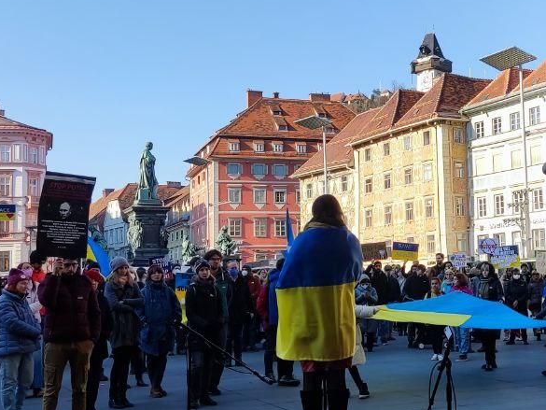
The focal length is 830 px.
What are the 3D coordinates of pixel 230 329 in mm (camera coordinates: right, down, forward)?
(-788, 2384, 16226)

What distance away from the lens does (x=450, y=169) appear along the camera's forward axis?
213 feet

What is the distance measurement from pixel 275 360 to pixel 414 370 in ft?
8.52

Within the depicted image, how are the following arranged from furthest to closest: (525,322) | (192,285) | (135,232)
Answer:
(135,232) > (192,285) > (525,322)

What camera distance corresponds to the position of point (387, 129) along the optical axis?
71179 millimetres

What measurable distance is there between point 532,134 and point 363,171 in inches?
870

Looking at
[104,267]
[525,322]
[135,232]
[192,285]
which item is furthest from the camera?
[135,232]

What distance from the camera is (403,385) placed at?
43.1ft

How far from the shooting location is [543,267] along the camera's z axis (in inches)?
1191

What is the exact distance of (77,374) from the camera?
378 inches

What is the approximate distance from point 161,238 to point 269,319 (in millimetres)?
18123

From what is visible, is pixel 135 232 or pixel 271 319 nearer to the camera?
pixel 271 319

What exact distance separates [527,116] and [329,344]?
55396 millimetres

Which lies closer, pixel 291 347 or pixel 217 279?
pixel 291 347

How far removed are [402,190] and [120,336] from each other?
60064 millimetres

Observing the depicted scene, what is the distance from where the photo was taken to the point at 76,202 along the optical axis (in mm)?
12378

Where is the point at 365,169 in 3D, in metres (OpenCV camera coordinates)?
(8.59, -3.28, 76.54)

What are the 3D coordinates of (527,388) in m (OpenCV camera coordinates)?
(3.90, 2.82, 12.34)

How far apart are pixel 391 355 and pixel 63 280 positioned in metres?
10.9

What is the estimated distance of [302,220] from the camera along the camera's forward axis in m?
75.4

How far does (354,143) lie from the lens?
252ft

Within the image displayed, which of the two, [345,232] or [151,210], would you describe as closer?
[345,232]

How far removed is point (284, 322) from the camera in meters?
5.62
